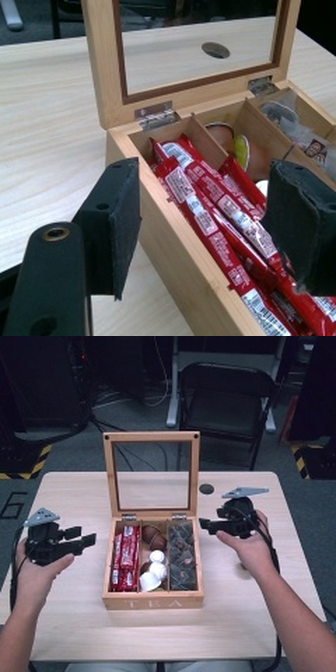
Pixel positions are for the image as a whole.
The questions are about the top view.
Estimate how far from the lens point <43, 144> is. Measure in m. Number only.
0.318
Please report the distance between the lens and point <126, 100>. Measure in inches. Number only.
9.8
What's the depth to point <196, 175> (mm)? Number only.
244
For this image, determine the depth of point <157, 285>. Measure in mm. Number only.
250
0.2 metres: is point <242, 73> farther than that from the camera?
Yep
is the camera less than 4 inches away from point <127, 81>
Nope
